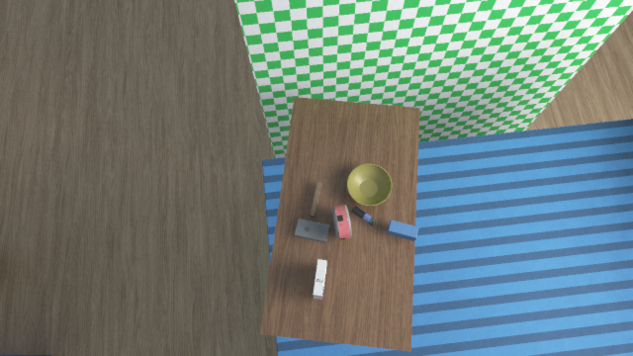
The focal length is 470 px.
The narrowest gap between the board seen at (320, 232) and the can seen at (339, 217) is 1 cm.
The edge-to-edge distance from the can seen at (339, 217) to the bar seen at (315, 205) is 4 cm.
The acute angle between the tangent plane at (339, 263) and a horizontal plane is 0 deg.
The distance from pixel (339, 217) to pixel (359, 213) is 9 cm.
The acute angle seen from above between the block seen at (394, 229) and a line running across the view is 16 deg.
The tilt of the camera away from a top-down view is 21 deg.
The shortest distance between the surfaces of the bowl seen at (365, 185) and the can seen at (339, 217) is 3 cm.
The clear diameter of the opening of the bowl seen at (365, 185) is 11 cm.
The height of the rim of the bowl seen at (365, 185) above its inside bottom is 3 cm.
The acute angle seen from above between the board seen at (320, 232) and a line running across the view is 13 deg.
